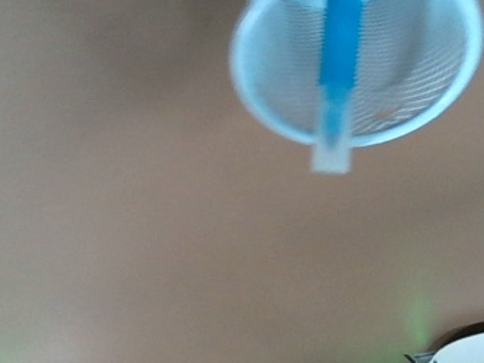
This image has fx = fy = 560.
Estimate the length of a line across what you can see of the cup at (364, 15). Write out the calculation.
Physical size: about 8.2 cm
Edges: (242, 15), (481, 15)
Apparent size = 481 - 242 = 239 px
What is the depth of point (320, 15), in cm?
29.0
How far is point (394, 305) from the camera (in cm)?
55.0
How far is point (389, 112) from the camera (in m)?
0.242
